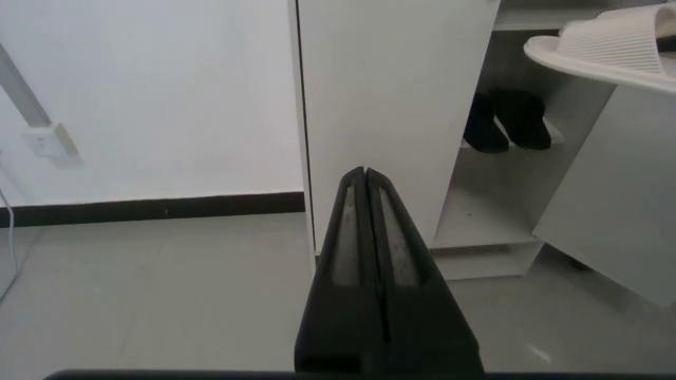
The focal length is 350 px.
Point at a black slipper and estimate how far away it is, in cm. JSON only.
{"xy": [518, 105], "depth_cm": 67.6}
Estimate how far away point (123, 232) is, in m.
0.876
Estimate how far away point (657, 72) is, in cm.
26.0
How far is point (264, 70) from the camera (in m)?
0.685
